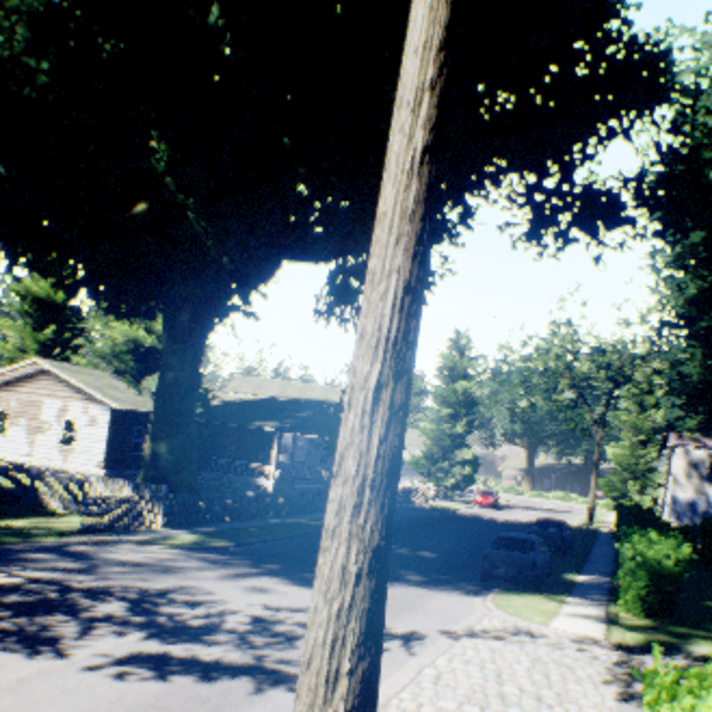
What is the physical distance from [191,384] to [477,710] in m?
20.4

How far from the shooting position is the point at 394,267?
6.87m

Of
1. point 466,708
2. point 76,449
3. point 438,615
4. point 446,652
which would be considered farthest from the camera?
point 76,449

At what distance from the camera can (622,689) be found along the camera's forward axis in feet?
39.7

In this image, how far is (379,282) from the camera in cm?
684

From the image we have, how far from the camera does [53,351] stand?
4952 centimetres

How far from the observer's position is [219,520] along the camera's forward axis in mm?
28690

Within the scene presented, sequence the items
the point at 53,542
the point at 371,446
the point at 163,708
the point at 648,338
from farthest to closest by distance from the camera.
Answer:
the point at 648,338
the point at 53,542
the point at 163,708
the point at 371,446

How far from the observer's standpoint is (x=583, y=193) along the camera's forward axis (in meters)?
29.1

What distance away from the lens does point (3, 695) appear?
29.1 ft

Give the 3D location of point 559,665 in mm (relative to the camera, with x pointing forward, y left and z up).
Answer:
(13042, -4039, -6154)

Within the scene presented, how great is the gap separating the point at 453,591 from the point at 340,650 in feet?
47.6

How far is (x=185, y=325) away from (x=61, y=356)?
25.5 meters

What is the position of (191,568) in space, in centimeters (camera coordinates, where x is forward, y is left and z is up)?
(1862, 449, -587)

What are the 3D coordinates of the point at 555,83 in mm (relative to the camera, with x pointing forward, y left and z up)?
(27381, -7628, 10230)

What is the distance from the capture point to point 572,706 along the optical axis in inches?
424

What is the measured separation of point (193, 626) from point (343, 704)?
7922mm

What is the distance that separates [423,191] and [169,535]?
19372mm

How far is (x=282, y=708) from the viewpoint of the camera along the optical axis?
9.37 m

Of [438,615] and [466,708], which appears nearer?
[466,708]

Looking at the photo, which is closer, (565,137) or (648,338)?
(565,137)

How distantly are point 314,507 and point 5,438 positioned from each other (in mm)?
18497

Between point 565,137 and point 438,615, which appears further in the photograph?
point 565,137
